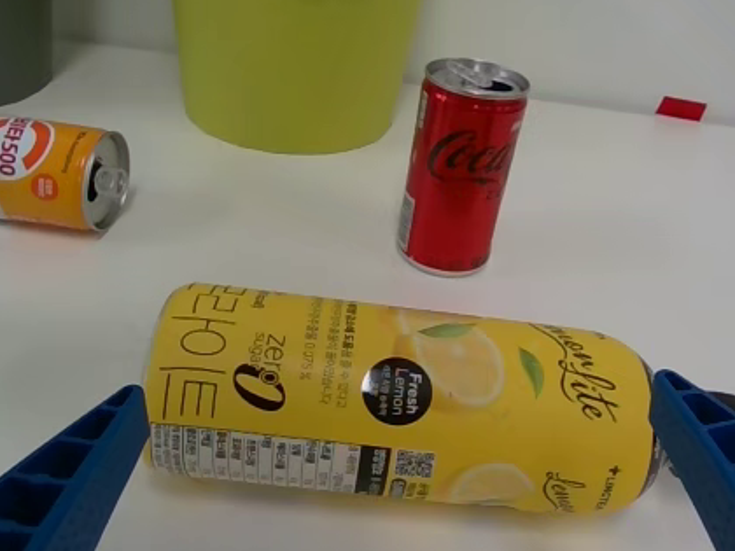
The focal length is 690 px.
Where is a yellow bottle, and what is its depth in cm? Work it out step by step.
Location: (405, 403)
Opposite edges: (394, 495), (416, 309)
Size in pixels = √((416 - 394)² + (495 - 309)²) = 187 px
Real size ≈ 6.0 cm
Distance from the camera = focal length × real size / size in pixels = 690 × 6.0 / 187 = 22.1 cm
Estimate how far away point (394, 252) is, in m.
0.38
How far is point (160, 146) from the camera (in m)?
0.45
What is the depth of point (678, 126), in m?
0.62
